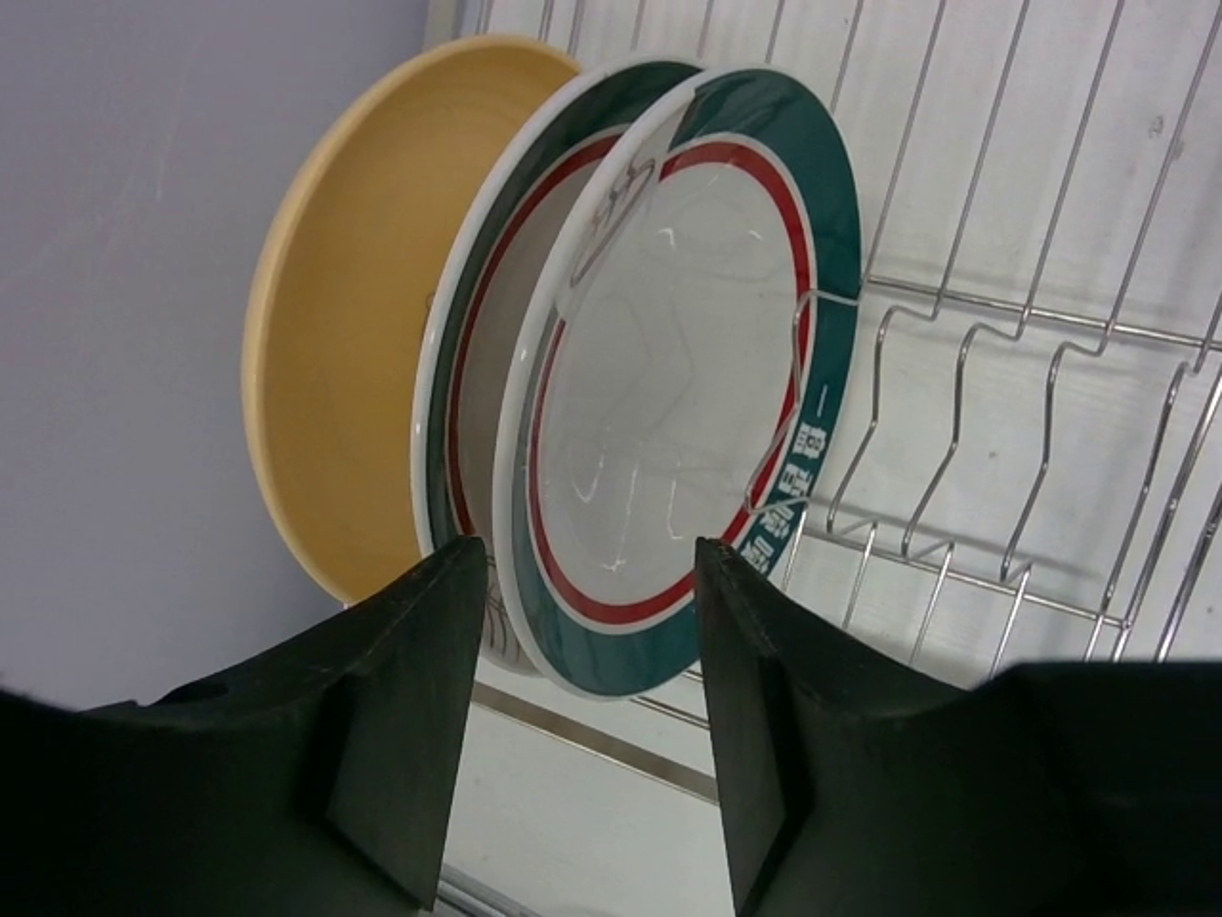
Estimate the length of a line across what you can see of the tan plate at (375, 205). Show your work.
True size ≈ 14.6 cm
Opposite edges: (292, 551), (459, 41)
Size in the image = √((459 − 292)² + (551 − 41)²) = 537 px
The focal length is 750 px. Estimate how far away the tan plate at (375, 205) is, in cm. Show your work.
Distance from the camera = focal length × true size / size in the image = 750 × 14.6 / 537 = 20.4 cm
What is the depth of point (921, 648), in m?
0.331
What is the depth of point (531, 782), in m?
0.411
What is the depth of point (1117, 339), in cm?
29.1
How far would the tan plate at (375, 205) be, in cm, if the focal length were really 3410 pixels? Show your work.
Distance from the camera = focal length × true size / size in the image = 3410 × 14.6 / 537 = 92.7 cm
